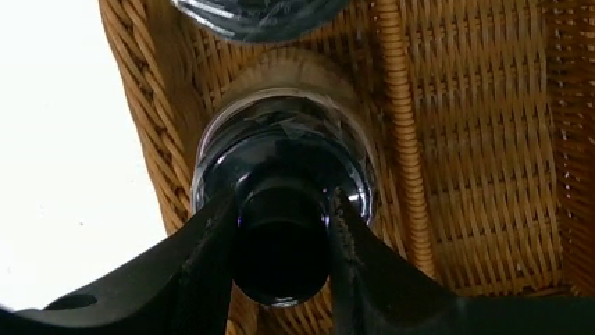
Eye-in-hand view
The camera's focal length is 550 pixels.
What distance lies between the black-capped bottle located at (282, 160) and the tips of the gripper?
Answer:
0.4 inches
